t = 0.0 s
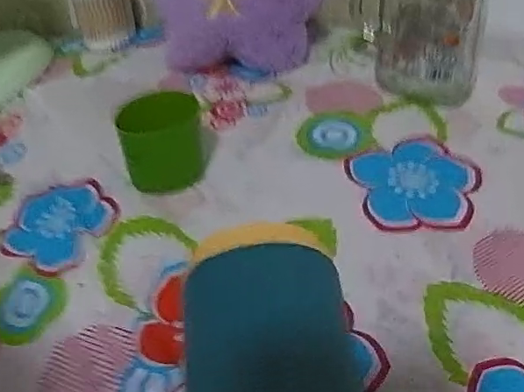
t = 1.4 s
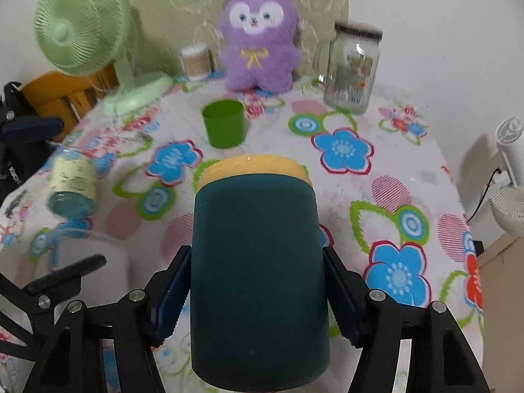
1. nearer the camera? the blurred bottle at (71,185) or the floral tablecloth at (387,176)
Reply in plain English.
The blurred bottle sits closer.
